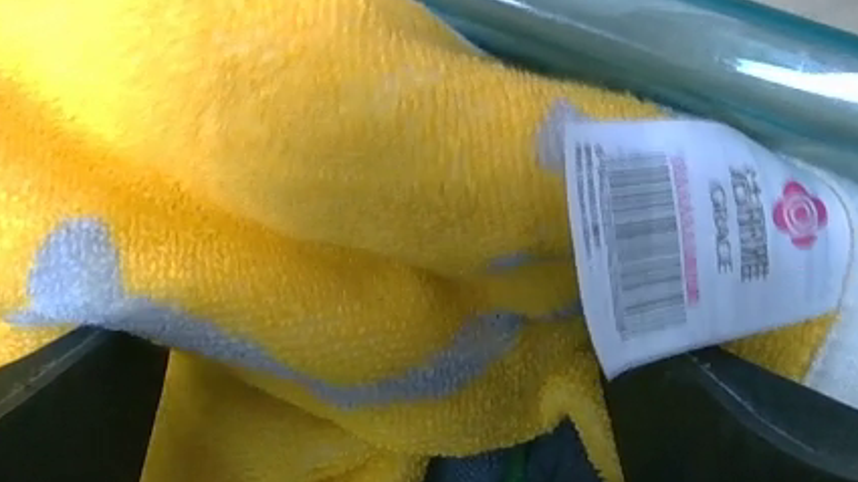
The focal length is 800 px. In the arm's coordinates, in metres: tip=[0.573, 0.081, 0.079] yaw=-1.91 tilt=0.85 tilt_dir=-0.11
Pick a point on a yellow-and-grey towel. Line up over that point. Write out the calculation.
Yellow-and-grey towel: pixel (267, 164)
Where the gripper would land: (379, 310)
Error right in the picture: about -0.002 m
Error up in the picture: about 0.028 m
Picture right, in the arm's axes = (cos(yaw), sin(yaw)) = (cos(-1.91), sin(-1.91)) = (-0.333, -0.943)
Picture up, in the arm's axes = (-sin(yaw), cos(yaw)) = (0.943, -0.333)
Move = error right * picture right + error up * picture up = -0.002 * (-0.333, -0.943) + 0.028 * (0.943, -0.333) = (0.027, -0.007) m
Goal = tip + move = (0.573, 0.081) + (0.027, -0.007) = (0.600, 0.074) m
Distance to move = sqrt(0.027^2 + (-0.007)^2) = 0.028 m
Lined up to begin with (within 0.02 m)? 0.028 >= 0.02, so no
